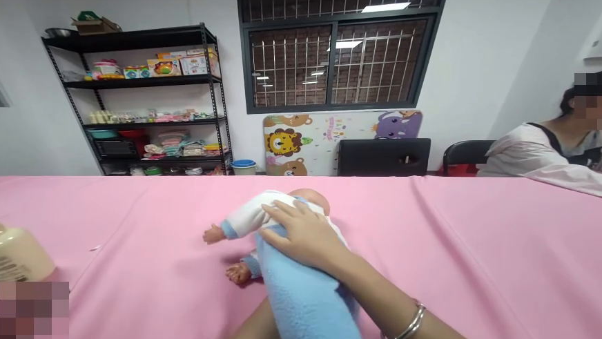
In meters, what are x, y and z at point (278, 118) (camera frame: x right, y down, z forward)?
(-0.240, -0.673, 2.225)

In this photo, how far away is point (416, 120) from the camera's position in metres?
2.656

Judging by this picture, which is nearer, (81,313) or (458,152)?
(81,313)

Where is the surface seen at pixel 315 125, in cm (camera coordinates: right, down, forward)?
(12.6, -60.2, 236.9)

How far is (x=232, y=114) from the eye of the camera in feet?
7.152

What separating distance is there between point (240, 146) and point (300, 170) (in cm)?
74.6

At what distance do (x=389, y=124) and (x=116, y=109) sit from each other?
293.9 centimetres

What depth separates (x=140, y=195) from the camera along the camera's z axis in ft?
2.115

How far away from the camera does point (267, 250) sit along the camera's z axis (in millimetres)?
273

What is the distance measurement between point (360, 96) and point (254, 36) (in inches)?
55.34

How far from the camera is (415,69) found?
238.6cm

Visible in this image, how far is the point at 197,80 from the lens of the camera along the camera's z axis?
1.859 meters

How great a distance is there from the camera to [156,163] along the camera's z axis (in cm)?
235.0

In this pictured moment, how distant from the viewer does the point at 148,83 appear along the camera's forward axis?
1.810 meters

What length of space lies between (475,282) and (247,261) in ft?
1.191

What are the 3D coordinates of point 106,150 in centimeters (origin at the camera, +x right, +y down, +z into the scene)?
(-221.6, -30.0, 214.9)

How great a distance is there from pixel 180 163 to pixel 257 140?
93.5cm

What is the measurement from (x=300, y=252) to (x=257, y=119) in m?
2.159

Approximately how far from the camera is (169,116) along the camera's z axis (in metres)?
1.962
